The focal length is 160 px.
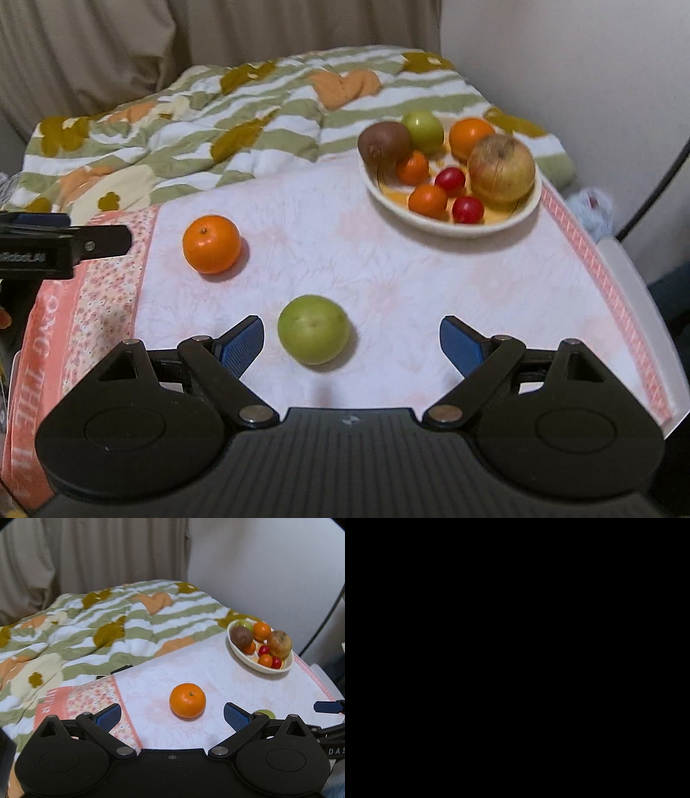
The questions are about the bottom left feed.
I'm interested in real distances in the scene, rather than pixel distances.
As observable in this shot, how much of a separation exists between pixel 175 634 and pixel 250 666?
41.0cm

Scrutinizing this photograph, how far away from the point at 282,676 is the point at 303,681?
7.7 cm

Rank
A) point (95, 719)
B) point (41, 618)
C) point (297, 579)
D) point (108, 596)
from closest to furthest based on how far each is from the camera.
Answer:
point (95, 719) < point (297, 579) < point (41, 618) < point (108, 596)

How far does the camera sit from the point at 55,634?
2.081 feet

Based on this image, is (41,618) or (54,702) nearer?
(54,702)

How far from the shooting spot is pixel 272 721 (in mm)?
89

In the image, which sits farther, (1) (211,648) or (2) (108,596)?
(2) (108,596)

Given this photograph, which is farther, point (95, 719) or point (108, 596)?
point (108, 596)

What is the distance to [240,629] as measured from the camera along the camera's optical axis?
332mm

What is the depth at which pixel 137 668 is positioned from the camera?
334mm

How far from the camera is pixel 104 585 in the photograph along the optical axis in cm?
112.9

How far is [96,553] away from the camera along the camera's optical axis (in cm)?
88.4

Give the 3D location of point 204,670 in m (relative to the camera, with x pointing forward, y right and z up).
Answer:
(0.332, 0.065, -0.003)

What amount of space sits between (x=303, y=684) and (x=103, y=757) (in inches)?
17.87

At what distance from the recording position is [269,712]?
8.53 inches

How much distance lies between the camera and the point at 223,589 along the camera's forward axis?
1038 mm

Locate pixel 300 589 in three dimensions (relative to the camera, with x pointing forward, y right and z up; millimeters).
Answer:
(556, 661, 411)

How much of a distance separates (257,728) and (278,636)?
1.169 feet

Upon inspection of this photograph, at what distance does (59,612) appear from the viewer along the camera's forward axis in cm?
76.7

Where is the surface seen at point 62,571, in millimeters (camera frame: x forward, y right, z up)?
(805, -803, 710)

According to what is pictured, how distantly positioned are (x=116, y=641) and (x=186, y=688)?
441 mm

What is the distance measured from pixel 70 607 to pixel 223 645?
3.018 feet

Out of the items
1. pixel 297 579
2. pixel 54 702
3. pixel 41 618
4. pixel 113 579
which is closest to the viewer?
pixel 54 702
